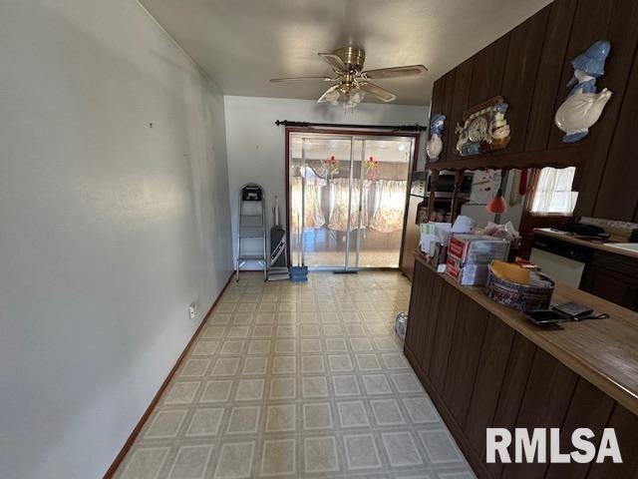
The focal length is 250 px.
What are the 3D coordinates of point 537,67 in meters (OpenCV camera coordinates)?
(0.91, -0.71, 1.04)

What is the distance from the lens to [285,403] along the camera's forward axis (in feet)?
5.44

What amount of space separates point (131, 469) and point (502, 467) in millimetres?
1771

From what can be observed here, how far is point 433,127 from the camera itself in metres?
1.76

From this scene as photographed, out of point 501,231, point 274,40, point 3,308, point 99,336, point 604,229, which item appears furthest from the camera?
point 604,229

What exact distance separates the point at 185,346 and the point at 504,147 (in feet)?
8.38

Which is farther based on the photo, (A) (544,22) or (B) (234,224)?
(B) (234,224)

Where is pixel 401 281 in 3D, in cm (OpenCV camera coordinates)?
(121, 63, 370)

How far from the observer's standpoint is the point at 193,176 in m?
2.23

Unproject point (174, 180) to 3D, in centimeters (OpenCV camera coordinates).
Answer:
(-107, -44, 187)

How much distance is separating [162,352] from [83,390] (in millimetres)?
684

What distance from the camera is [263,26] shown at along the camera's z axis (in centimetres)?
167

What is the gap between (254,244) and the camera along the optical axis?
3.75m

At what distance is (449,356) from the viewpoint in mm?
1542

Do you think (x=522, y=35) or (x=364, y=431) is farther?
(x=364, y=431)

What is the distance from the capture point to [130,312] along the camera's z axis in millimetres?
1356

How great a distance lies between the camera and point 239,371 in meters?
1.92

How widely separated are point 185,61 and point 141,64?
0.76 meters

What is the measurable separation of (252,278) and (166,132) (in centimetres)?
229

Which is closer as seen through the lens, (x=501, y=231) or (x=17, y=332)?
(x=17, y=332)

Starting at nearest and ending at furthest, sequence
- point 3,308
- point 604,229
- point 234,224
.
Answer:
point 3,308
point 604,229
point 234,224

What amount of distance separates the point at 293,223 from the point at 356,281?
129cm

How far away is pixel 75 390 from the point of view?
1005 mm
